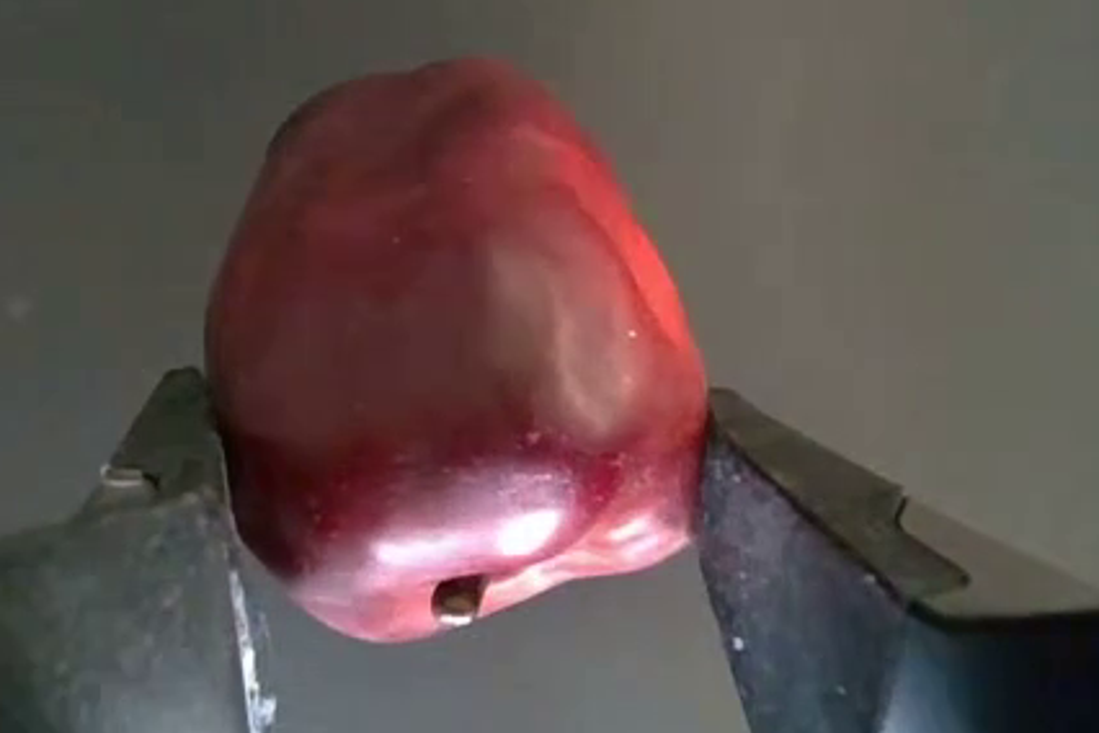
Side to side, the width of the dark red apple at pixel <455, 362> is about 5.3 cm.
